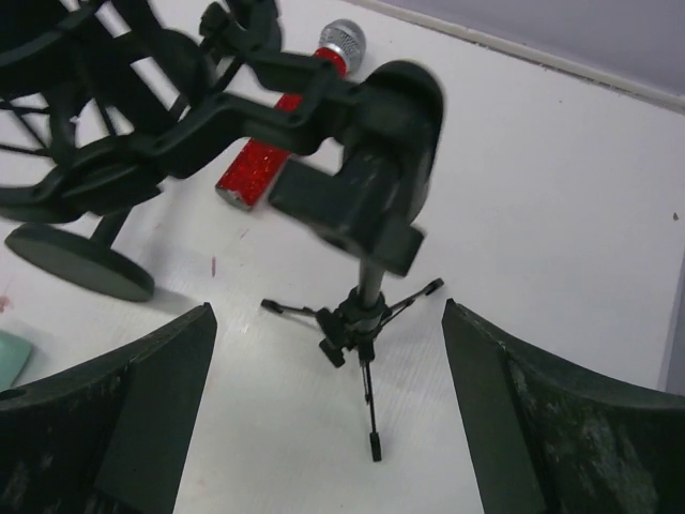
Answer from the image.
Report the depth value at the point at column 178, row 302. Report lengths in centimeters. About 38.3 centimeters
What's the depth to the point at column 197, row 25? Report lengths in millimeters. About 490 millimeters
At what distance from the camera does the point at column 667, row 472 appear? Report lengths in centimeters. About 5.1 centimeters
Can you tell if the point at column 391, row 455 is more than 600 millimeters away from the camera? No
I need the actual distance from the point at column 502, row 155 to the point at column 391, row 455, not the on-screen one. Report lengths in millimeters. About 307 millimeters
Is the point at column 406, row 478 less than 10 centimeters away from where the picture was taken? No
